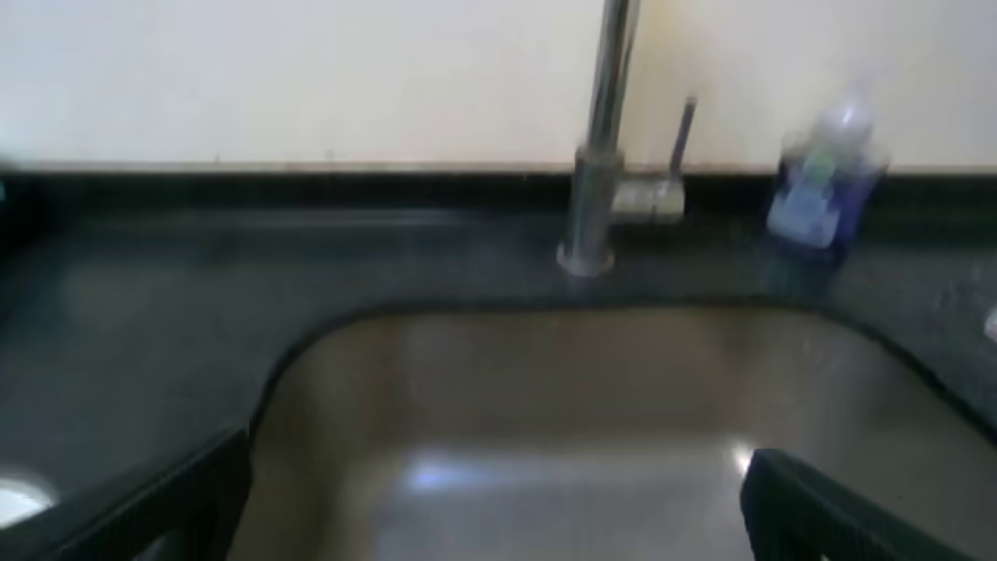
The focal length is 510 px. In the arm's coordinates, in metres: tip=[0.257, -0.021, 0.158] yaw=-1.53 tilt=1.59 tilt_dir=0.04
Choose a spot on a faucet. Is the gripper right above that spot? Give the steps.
Faucet: pixel (611, 200)
Spot straight below the gripper: below the image
Offset right in the image ≈ 0.063 m
Offset up in the image ≈ 0.285 m
Image right, in the arm's axes = (cos(yaw), sin(yaw)) = (cos(-1.53), sin(-1.53)) = (0.041, -0.999)
Image up, in the arm's axes = (-sin(yaw), cos(yaw)) = (0.999, 0.041)
Move = offset right × image right + offset up × image up = 0.063 × (0.041, -0.999) + 0.285 × (0.999, 0.041) = (0.287, -0.051) m
Target = tip + move = (0.257, -0.021) + (0.287, -0.051) = (0.544, -0.072) m
Length of the move = √(0.287² + (-0.051)²) = 0.291 m
Lined up (within 0.02 m)? 0.291 ≥ 0.02, so no
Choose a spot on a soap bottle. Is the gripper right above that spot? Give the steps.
Soap bottle: pixel (832, 164)
Spot straight below the gripper: below the image
Offset right in the image ≈ 0.238 m
Offset up in the image ≈ 0.328 m
Image right, in the arm's axes = (cos(yaw), sin(yaw)) = (cos(-1.53), sin(-1.53)) = (0.041, -0.999)
Image up, in the arm's axes = (-sin(yaw), cos(yaw)) = (0.999, 0.041)
Move = offset right × image right + offset up × image up = 0.238 × (0.041, -0.999) + 0.328 × (0.999, 0.041) = (0.337, -0.224) m
Target = tip + move = (0.257, -0.021) + (0.337, -0.224) = (0.594, -0.245) m
Length of the move = √(0.337² + (-0.224)²) = 0.405 m
Lined up (within 0.02 m)? 0.405 ≥ 0.02, so no
